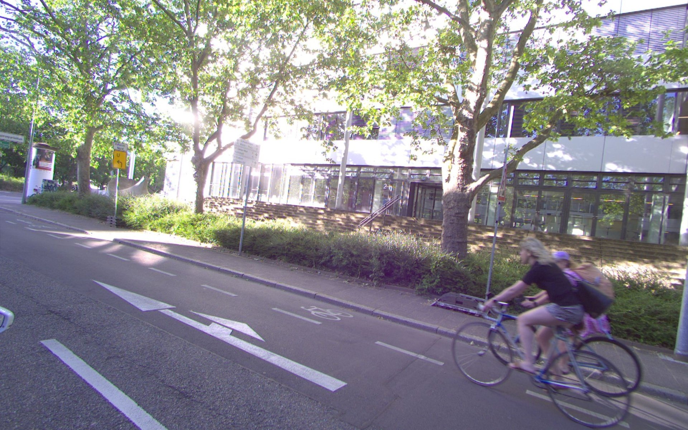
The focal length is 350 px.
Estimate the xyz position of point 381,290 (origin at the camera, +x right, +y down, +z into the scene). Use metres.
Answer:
(0.86, 1.53, 8.58)

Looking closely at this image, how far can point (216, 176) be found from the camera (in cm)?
3333

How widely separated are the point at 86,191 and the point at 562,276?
22868mm

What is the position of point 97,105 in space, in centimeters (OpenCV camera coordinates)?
(-1377, -636, 1964)

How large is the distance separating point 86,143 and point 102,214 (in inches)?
204

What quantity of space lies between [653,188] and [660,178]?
4295mm

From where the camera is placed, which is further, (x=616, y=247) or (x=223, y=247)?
(x=616, y=247)

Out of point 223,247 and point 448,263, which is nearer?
point 448,263

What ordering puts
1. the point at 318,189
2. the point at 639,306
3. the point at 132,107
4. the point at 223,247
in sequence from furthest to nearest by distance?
the point at 318,189, the point at 132,107, the point at 223,247, the point at 639,306

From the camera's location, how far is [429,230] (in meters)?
16.3

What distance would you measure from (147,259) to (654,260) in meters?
16.1

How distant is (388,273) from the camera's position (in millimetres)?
9211

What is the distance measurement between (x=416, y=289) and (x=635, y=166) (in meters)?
14.9

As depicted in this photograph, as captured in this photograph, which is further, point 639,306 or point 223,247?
point 223,247

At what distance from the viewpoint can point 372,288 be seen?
859 centimetres

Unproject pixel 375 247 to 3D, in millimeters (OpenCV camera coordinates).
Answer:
(784, 573, 9148)

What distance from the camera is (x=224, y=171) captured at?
34027 mm

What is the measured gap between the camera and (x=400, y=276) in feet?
28.3

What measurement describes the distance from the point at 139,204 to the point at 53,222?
11.5ft

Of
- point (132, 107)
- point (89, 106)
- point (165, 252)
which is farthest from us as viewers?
point (132, 107)

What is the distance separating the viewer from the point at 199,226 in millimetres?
13187

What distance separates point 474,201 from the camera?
8.72 m

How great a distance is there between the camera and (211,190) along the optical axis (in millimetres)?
33107
